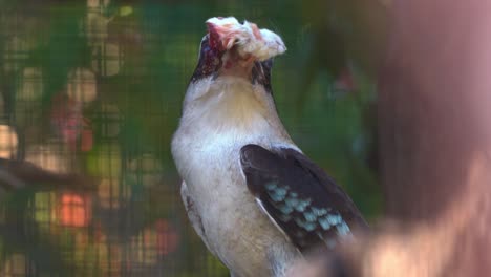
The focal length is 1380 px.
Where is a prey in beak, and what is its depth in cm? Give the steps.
Position in the image: (235, 48)
Edge pixels: (200, 55), (281, 40)
Size in pixels = sqrt((281 - 200)**2 + (55 - 40)**2) = 82 px
Real size ~ 8.0 cm
Depth = focal length * real size / size in pixels = 1380 * 8.0 / 82 = 134.6 cm
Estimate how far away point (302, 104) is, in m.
1.85
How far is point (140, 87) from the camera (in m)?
1.83
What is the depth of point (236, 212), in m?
1.38
